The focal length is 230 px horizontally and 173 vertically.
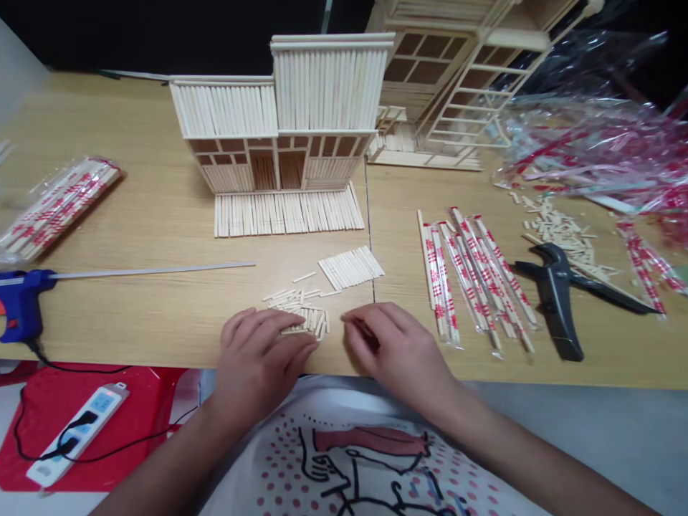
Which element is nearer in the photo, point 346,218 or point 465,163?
point 346,218

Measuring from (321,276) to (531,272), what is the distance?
294 mm

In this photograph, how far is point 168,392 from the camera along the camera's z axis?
16.51 inches

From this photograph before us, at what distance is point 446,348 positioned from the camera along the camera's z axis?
0.31m

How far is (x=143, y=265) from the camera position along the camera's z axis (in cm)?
24.5

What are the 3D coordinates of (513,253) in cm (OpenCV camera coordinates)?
(23.4, -0.8, 40.2)

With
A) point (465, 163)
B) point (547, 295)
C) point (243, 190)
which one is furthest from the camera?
point (465, 163)

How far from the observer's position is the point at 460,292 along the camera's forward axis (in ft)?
1.14

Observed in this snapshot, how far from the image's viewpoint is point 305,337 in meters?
0.23

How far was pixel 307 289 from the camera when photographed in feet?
0.94

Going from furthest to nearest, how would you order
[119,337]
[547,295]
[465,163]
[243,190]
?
[465,163]
[547,295]
[243,190]
[119,337]

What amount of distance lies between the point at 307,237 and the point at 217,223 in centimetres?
13.0

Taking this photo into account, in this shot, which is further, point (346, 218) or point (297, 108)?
point (346, 218)

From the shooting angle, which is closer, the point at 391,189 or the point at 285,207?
the point at 285,207

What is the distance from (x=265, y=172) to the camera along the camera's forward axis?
1.108 feet

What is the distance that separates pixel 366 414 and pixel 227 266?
282 millimetres

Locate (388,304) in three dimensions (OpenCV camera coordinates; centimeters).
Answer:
(4.4, 6.6, 26.3)

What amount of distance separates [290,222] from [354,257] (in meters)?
0.11

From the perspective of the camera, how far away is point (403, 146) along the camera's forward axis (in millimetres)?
432

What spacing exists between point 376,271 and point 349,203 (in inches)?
5.57

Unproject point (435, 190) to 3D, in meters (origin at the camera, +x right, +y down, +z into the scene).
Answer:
(0.139, -0.143, 0.417)

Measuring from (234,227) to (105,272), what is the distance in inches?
7.34

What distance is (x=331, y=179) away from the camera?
0.33 meters
